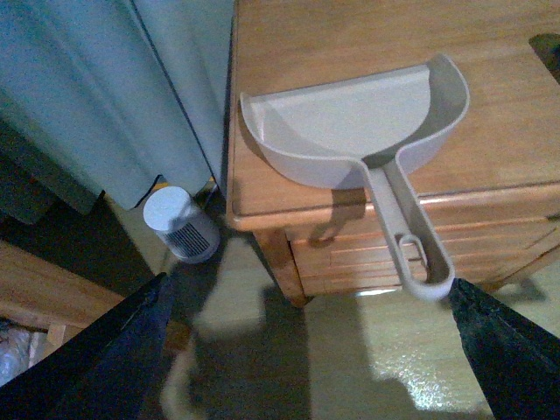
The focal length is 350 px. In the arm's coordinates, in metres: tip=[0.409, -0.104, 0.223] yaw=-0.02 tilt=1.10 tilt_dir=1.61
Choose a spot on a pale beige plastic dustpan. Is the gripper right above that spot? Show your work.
Pale beige plastic dustpan: at (362, 131)
Going straight down, the gripper lands at: (316, 382)
Gap right in the picture: about 0.060 m
Gap up in the picture: about 0.240 m
Picture right, in the arm's axes = (cos(yaw), sin(yaw)) = (cos(-0.02), sin(-0.02)) = (1.000, -0.020)
Picture up, in the arm's axes = (-sin(yaw), cos(yaw)) = (0.020, 1.000)
Move = gap right * picture right + gap up * picture up = 0.060 * (1.000, -0.020) + 0.240 * (0.020, 1.000) = (0.065, 0.239) m
Goal = tip + move = (0.409, -0.104) + (0.065, 0.239) = (0.474, 0.135) m
Length of the move = sqrt(0.065^2 + 0.239^2) = 0.248 m
Lined up (within 0.02 m)? 0.248 >= 0.02, so no
